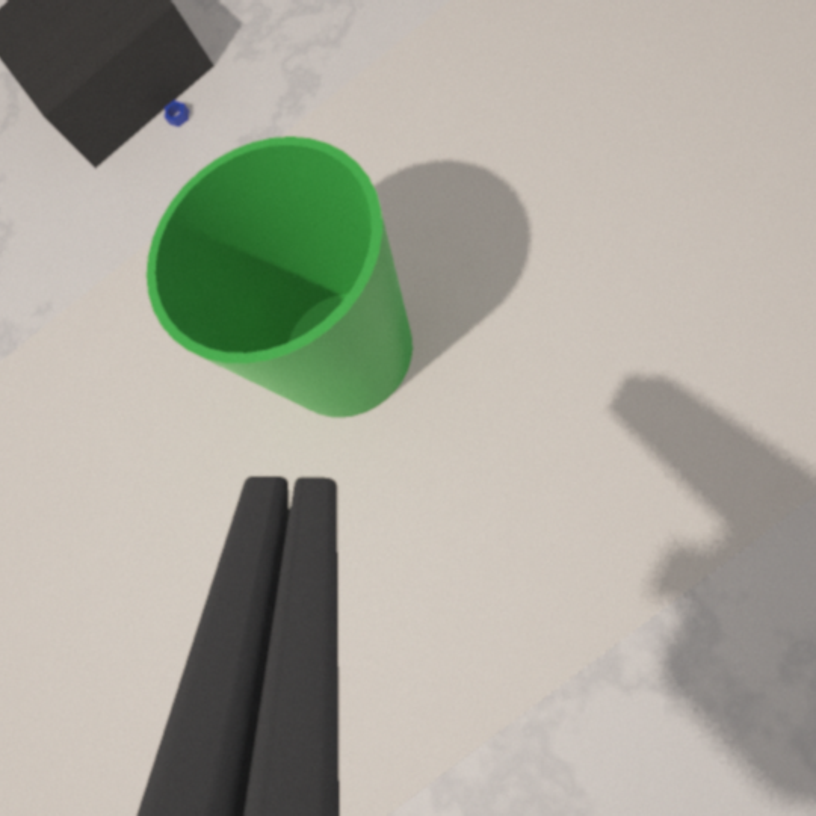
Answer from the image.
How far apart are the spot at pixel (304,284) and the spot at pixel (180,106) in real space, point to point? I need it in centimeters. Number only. 12.5
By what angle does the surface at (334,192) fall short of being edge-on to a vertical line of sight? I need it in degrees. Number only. 8
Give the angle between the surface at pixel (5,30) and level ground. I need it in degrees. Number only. 0
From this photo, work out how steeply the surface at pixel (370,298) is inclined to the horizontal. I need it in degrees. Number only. 82
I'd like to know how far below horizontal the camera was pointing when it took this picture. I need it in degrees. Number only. 66
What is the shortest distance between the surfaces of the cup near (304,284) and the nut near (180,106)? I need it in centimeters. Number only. 11.5
